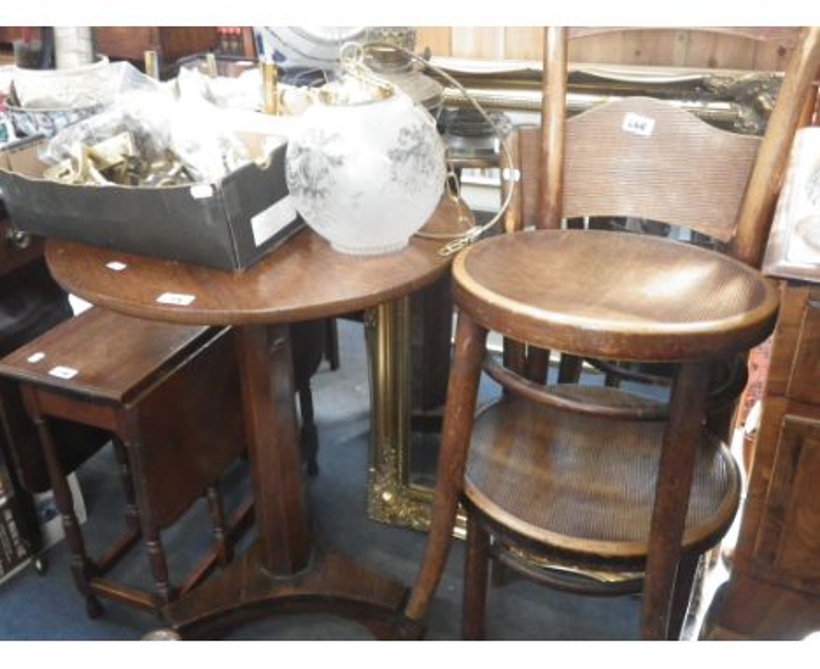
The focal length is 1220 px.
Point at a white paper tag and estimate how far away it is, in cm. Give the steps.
Pixel: (272, 219)
Endpoints: (254, 237), (291, 202)
Span in the image = √((291 − 254)² + (237 − 202)²) = 51 px
Physical span ≈ 7.1 cm
Depth = focal length × physical span / span in the image = 1220 × 7.1 / 51 = 169.8 cm
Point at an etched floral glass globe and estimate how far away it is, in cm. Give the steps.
Pixel: (367, 172)
Endpoints: (302, 214), (435, 126)
Span in the image = √((435 − 302)² + (214 − 126)²) = 159 px
Physical span ≈ 21.2 cm
Depth = focal length × physical span / span in the image = 1220 × 21.2 / 159 = 162.7 cm
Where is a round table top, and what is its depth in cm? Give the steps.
Pixel: (256, 286)
Endpoints: (63, 286), (449, 265)
Span in the image = √((449 − 63)² + (286 − 265)²) = 387 px
Physical span ≈ 51.9 cm
Depth = focal length × physical span / span in the image = 1220 × 51.9 / 387 = 163.6 cm
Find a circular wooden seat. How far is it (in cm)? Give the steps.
Pixel: (615, 296)
Endpoints: (454, 275), (773, 314)
Span in the image = √((773 − 454)² + (314 − 275)²) = 321 px
Physical span ≈ 39.4 cm
Depth = focal length × physical span / span in the image = 1220 × 39.4 / 321 = 149.7 cm
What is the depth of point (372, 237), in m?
1.68
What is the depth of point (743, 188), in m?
1.70
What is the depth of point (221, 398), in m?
2.09
